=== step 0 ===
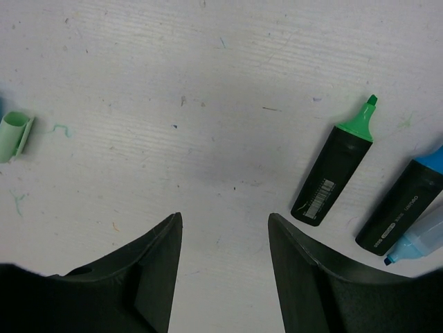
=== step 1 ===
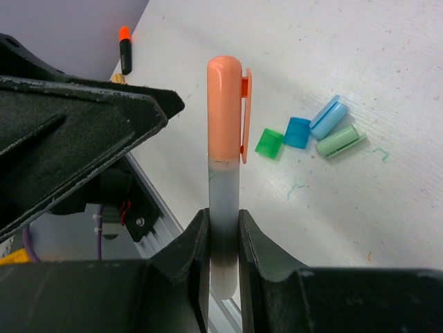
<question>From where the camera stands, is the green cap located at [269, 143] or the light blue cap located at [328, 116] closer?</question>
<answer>light blue cap</answer>
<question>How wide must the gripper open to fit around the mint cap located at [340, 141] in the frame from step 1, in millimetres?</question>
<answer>18</answer>
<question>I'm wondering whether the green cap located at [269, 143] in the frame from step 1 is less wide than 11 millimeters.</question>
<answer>no</answer>
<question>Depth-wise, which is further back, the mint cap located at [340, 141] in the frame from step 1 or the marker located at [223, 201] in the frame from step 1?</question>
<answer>mint cap</answer>
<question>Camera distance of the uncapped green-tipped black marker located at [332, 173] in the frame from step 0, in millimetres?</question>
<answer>187</answer>
